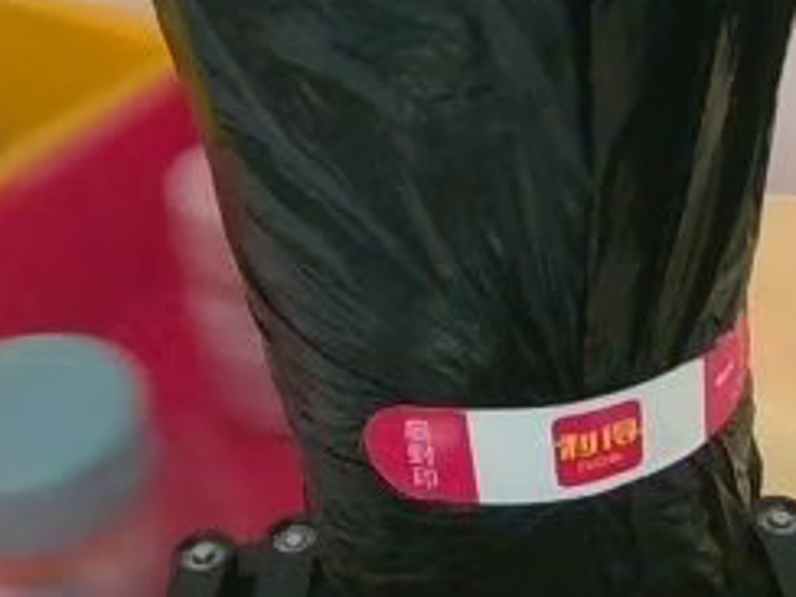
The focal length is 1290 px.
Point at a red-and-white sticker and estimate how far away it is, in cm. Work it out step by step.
Pixel: (592, 445)
Edges: (382, 478), (746, 386)
Apparent size = √((746 − 382)² + (478 − 386)²) = 375 px
Real size ≈ 3.3 cm
Depth = focal length × real size ÷ apparent size = 1290 × 3.3 ÷ 375 = 11.4 cm
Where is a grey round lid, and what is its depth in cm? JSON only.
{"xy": [27, 438], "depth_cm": 26.7}
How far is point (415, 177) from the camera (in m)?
0.093
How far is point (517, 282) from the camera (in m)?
0.097
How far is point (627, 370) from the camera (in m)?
0.103
